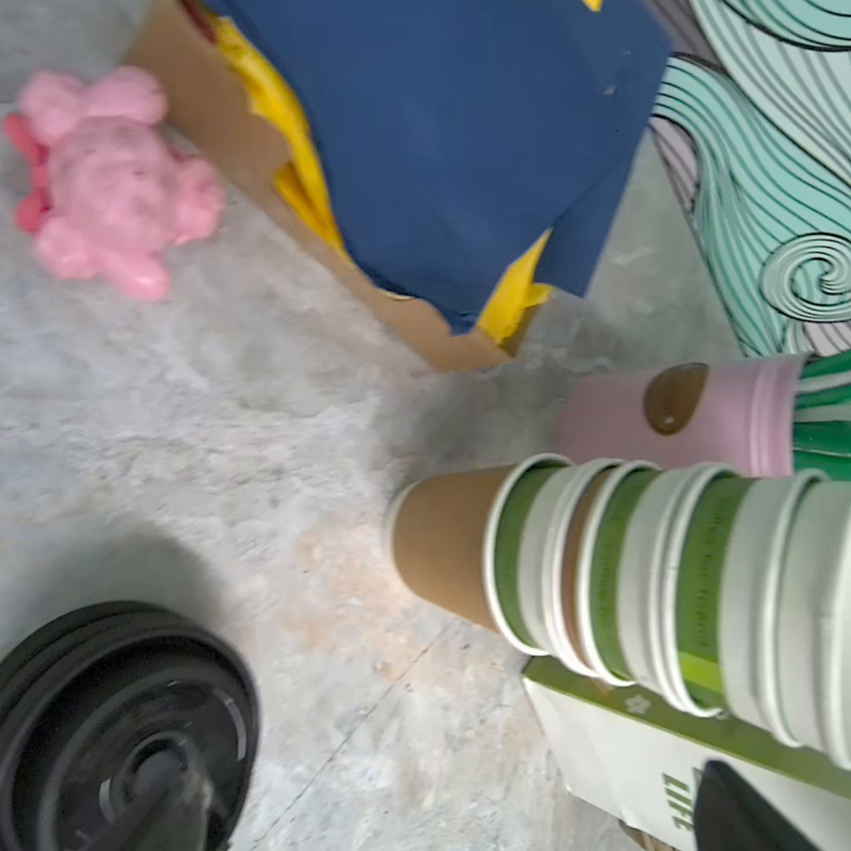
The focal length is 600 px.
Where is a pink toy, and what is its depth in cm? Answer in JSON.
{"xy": [121, 200], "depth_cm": 20.5}
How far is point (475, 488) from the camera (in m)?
0.283
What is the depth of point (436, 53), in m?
0.292
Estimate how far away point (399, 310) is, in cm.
31.3
